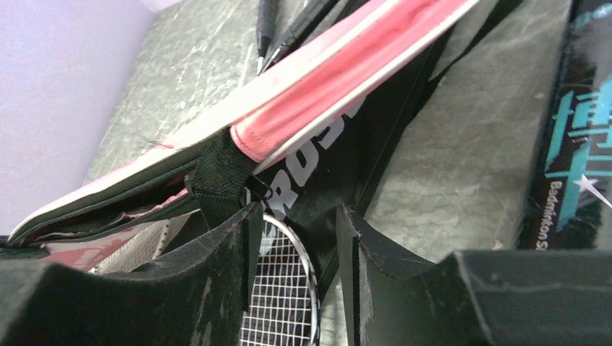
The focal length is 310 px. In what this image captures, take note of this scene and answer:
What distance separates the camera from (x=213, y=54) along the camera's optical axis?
21.28 inches

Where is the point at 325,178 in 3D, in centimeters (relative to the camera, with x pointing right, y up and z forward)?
(1.3, -0.7, 30.7)

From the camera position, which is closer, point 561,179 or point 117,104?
point 561,179

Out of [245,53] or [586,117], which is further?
[245,53]

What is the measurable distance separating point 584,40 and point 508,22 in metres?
0.101

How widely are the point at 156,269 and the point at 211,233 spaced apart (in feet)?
0.109

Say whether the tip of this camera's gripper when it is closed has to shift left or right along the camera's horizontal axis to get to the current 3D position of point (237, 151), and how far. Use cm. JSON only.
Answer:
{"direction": "left", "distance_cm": 3.2}

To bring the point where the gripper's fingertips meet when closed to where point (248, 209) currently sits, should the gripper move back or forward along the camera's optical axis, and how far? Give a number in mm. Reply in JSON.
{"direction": "back", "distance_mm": 18}

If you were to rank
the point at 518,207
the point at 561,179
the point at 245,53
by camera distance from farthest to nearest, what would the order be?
the point at 245,53
the point at 518,207
the point at 561,179

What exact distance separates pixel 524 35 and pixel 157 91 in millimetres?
620

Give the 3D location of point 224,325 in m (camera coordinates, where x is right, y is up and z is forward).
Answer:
(-0.024, -0.043, 0.086)

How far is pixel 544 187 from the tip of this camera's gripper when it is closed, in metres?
0.129

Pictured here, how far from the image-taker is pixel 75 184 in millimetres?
726

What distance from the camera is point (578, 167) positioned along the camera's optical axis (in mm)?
151

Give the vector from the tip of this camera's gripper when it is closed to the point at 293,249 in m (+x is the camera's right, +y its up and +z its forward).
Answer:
(-0.012, -0.055, 0.147)

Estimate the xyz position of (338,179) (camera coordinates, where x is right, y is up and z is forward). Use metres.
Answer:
(0.026, -0.008, 0.297)

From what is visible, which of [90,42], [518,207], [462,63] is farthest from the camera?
[90,42]

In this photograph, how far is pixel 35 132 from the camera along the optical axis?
0.662 meters

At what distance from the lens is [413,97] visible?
0.915ft

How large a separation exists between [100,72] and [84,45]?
63 millimetres

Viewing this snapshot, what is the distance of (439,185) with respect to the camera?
0.819ft

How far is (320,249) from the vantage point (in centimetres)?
28.6

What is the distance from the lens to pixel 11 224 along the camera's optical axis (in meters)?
0.649

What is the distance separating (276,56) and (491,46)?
0.759ft

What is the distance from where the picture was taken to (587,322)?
0.029 metres

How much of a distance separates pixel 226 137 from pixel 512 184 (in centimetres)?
19.8

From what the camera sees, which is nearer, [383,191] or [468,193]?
[468,193]
